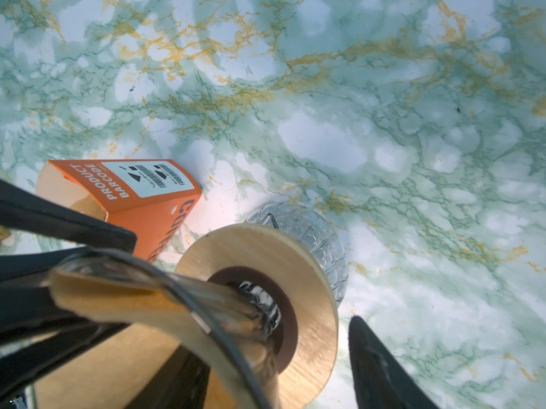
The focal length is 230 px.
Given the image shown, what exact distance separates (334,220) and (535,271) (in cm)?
15.3

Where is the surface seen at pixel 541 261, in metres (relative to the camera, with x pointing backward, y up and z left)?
(-0.167, -0.041, -0.204)

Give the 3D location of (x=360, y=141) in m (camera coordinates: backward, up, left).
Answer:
(-0.199, 0.052, -0.078)

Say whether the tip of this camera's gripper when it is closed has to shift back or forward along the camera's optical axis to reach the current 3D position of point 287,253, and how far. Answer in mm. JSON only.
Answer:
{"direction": "forward", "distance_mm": 21}

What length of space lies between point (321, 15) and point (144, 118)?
0.707 ft

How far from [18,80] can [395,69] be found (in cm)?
48.7

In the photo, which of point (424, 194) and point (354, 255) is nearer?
point (424, 194)

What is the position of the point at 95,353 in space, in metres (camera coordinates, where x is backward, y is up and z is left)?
(-0.090, -0.053, 0.067)

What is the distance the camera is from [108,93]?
0.282 metres

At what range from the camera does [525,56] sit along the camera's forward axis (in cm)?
15.9

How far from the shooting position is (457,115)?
0.175m

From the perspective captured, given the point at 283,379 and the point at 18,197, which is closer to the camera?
the point at 18,197

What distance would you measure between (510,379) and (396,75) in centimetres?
25.0

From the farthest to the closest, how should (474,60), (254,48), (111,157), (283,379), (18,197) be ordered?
1. (111,157)
2. (254,48)
3. (474,60)
4. (283,379)
5. (18,197)

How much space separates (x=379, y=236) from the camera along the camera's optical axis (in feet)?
0.660

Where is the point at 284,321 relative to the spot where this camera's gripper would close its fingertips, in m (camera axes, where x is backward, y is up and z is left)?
(-0.023, -0.008, -0.004)

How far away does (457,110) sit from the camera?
17.5 centimetres

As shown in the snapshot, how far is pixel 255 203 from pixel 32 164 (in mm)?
345

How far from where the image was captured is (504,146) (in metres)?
0.168

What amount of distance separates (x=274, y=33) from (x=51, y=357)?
9.92 inches

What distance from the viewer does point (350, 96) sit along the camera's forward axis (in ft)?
0.650

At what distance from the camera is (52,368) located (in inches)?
3.00

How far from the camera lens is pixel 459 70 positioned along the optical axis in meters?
0.172

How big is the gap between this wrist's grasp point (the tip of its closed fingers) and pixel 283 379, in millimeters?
47

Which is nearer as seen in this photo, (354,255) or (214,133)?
(354,255)

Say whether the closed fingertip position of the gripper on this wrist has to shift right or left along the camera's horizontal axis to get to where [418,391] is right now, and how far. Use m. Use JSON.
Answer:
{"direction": "right", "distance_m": 0.035}

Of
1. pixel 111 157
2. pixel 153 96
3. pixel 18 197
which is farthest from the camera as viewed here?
pixel 111 157
